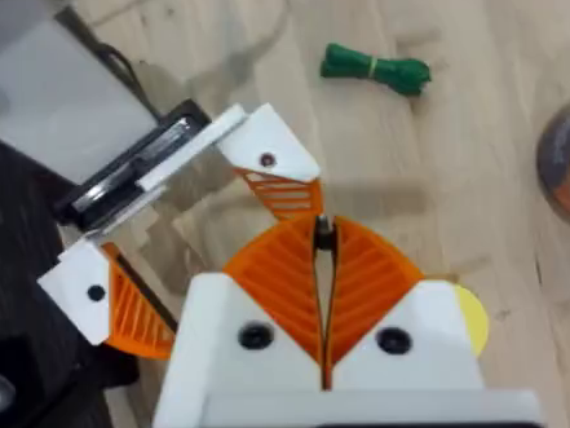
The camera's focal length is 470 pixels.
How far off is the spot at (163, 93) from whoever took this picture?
Approximately 459 mm.
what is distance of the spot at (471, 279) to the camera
462 mm from the camera.
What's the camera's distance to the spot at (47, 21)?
194 mm, roughly.
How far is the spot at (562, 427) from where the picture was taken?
Looks like 469 mm.
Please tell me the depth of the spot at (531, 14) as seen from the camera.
The depth is 446 mm.
